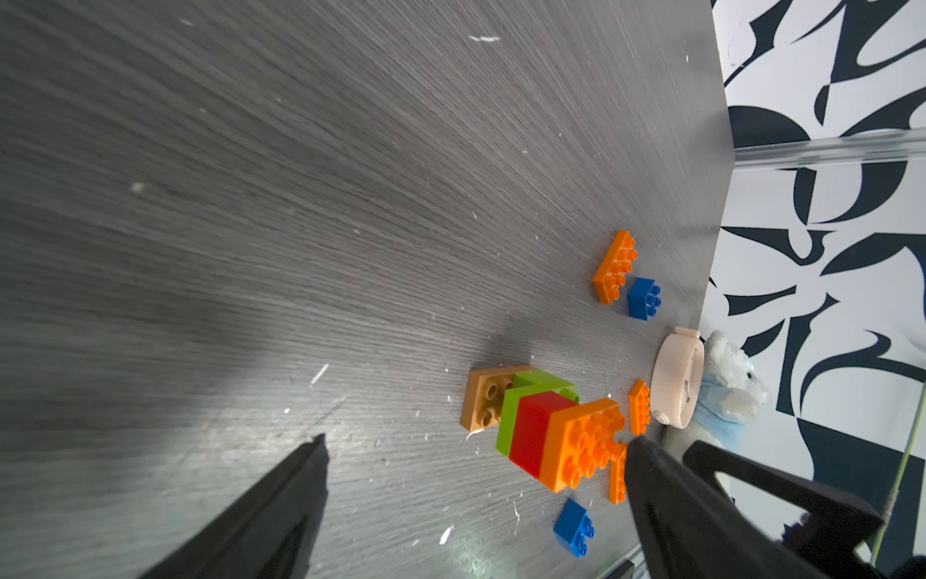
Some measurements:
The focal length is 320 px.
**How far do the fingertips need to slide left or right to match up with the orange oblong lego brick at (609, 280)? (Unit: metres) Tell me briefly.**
Something like 0.126 m to the right.

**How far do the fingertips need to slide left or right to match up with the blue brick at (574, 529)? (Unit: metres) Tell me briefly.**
Something like 0.097 m to the right.

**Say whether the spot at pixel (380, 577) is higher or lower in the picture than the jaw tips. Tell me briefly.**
In the picture, the spot at pixel (380, 577) appears lower than the jaw tips.

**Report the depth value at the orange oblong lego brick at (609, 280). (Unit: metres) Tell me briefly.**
Roughly 0.292 m.

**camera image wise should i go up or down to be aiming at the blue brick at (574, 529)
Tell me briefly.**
Move the hand down.

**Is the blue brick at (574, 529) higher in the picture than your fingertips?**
No.

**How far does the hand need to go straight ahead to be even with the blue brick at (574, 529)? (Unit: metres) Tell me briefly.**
I'd say 0.107 m.

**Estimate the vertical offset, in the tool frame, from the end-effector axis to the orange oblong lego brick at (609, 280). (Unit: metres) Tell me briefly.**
Move 0.045 m down.

